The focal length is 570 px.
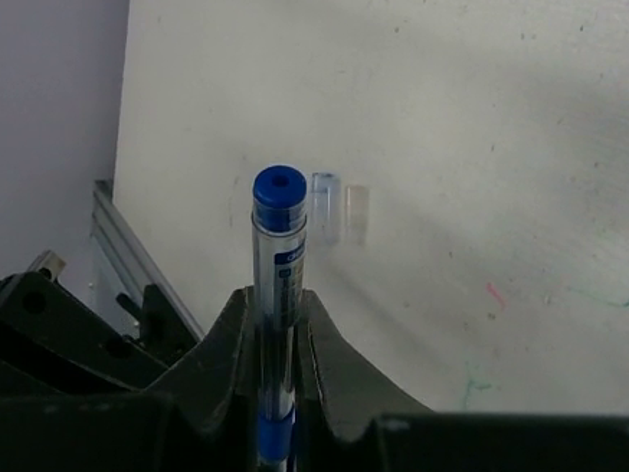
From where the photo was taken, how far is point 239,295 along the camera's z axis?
13.3cm

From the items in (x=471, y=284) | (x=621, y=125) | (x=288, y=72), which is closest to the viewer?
(x=621, y=125)

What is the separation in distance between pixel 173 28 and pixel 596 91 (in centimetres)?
37.3

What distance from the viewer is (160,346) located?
528 mm

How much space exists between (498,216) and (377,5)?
0.125 m

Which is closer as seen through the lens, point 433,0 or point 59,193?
point 433,0

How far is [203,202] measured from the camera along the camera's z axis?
0.463 m

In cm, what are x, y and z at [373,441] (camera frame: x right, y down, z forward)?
(0.3, 1.2, 3.5)

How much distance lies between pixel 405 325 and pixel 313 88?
147mm

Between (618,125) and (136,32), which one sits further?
(136,32)

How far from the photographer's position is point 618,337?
213 mm

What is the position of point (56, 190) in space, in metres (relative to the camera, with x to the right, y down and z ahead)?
(-0.311, -0.054, 0.663)

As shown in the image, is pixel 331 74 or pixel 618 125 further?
pixel 331 74

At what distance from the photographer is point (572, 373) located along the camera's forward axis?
0.752 feet

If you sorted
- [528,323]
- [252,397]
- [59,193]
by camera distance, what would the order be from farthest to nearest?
[59,193] > [528,323] > [252,397]

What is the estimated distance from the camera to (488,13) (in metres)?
0.237

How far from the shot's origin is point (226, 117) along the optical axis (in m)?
0.419

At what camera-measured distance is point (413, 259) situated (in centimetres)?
28.7

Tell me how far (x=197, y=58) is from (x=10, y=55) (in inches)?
9.75

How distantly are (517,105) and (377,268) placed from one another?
0.376 ft

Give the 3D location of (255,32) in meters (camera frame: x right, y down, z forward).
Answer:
(-0.040, -0.139, 0.376)

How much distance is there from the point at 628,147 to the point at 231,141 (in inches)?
10.97

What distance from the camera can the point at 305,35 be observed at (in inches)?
13.13
